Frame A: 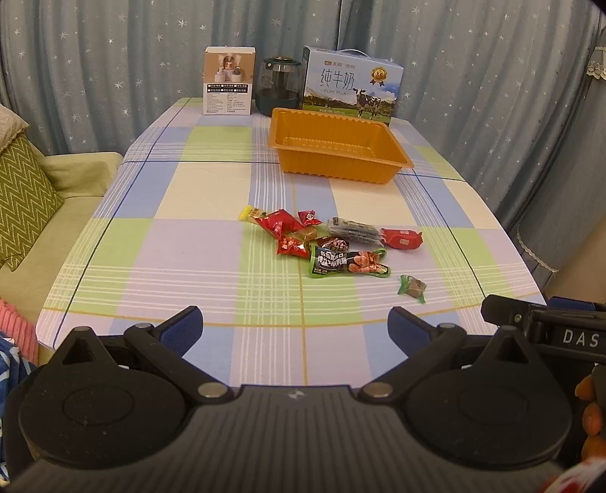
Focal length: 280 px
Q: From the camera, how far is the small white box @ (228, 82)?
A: Its depth is about 64.8 cm.
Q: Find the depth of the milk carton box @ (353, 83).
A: The camera is 68.5 cm from the milk carton box @ (353, 83).
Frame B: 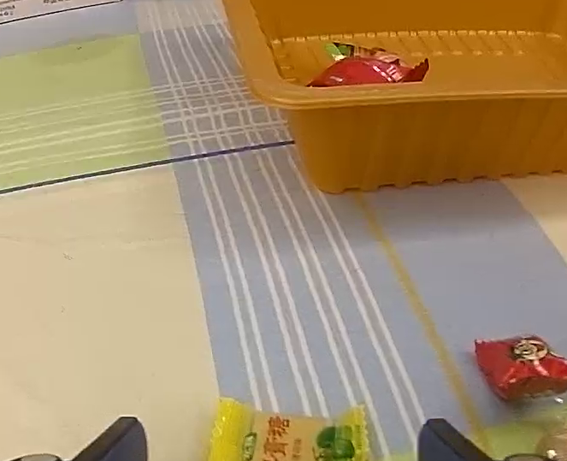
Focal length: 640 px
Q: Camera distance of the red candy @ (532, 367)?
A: 17.8 cm or so.
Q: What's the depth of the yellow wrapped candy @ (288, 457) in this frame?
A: Its depth is about 16.6 cm.
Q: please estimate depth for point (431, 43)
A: Depth: 39.9 cm.
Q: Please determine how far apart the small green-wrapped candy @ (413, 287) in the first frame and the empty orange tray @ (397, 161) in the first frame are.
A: Straight line: 29.0 cm.
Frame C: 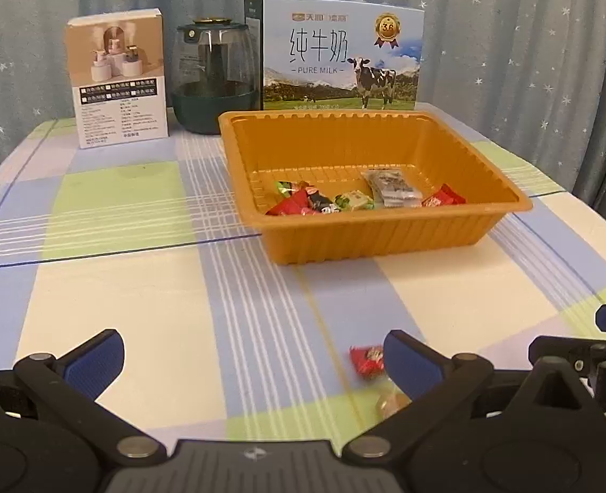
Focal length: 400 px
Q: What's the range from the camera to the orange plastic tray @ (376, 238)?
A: 32.2 cm, roughly.
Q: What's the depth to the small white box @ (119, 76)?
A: Looks like 46.0 cm.
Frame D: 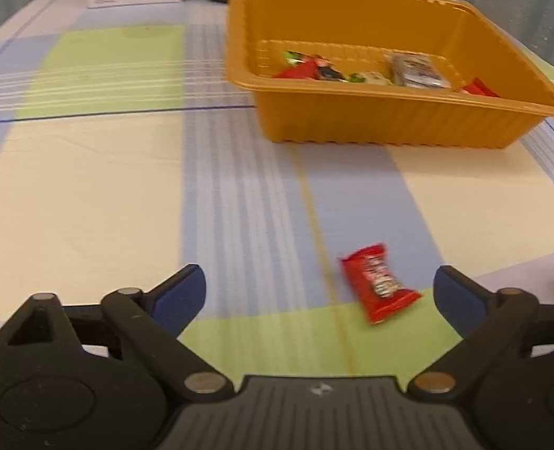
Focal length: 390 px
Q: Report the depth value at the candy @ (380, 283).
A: Approximately 18.4 cm.
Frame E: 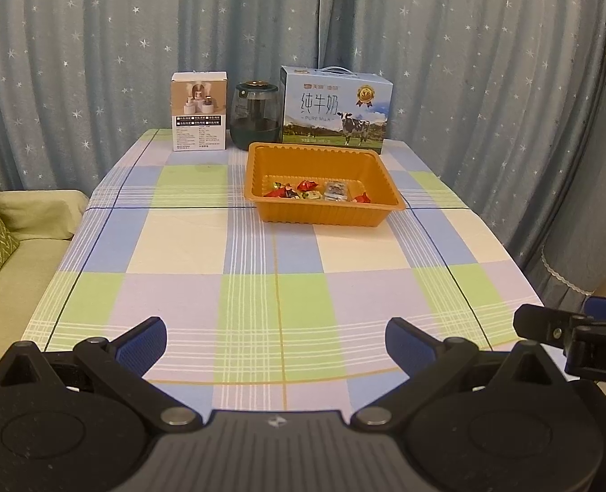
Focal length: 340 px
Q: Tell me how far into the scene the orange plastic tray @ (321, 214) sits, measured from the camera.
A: I'd estimate 56.3 cm.
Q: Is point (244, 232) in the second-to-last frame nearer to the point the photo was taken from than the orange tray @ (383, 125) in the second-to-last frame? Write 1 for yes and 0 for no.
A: 1
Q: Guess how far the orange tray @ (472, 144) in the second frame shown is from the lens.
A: It's roughly 26.1 cm from the lens.
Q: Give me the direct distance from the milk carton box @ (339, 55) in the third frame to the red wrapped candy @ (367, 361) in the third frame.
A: It's about 47.5 cm.
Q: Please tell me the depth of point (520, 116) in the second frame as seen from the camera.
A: Maybe 24.8 cm.
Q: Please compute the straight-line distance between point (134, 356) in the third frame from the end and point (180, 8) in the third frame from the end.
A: Approximately 69.9 cm.
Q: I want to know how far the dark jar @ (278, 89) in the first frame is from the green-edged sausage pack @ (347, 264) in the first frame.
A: About 55.4 cm apart.
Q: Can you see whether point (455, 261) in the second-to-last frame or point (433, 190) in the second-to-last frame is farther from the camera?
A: Point (433, 190) in the second-to-last frame is deeper.
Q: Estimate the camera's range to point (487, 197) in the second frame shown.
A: It's roughly 27.9 cm from the lens.
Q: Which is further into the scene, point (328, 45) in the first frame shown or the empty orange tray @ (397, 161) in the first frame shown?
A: It would be point (328, 45) in the first frame shown.
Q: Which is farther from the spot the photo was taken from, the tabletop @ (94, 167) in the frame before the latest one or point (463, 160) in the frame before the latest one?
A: Point (463, 160) in the frame before the latest one.
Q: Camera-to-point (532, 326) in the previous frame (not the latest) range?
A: 7.5 cm or so.
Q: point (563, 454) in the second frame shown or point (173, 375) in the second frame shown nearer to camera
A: Closer: point (563, 454) in the second frame shown
